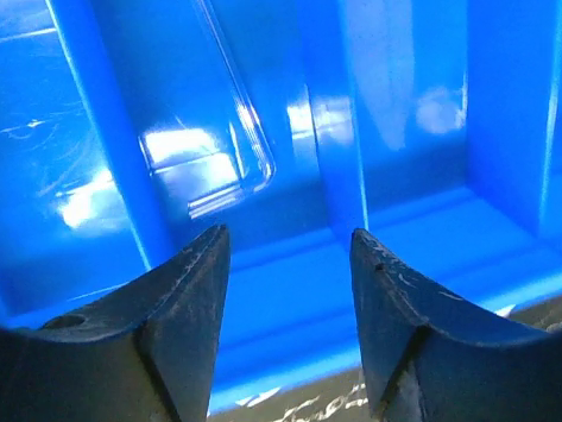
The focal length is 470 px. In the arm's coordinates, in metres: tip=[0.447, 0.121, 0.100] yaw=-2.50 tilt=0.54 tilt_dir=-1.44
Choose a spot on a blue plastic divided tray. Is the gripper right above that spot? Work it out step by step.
Blue plastic divided tray: pixel (430, 67)
Going straight down, the gripper lands at: (244, 154)
Offset right in the image ~ 0.092 m
Offset up in the image ~ 0.038 m
Image right, in the arm's axes = (cos(yaw), sin(yaw)) = (cos(-2.50), sin(-2.50)) = (-0.801, -0.598)
Image up, in the arm's axes = (-sin(yaw), cos(yaw)) = (0.598, -0.801)
Move = offset right * image right + offset up * image up = 0.092 * (-0.801, -0.598) + 0.038 * (0.598, -0.801) = (-0.051, -0.085) m
Goal = tip + move = (0.447, 0.121) + (-0.051, -0.085) = (0.396, 0.036) m
Distance to move = sqrt((-0.051)**2 + (-0.085)**2) = 0.099 m
Lined up (within 0.02 m)? 0.099 >= 0.02, so no
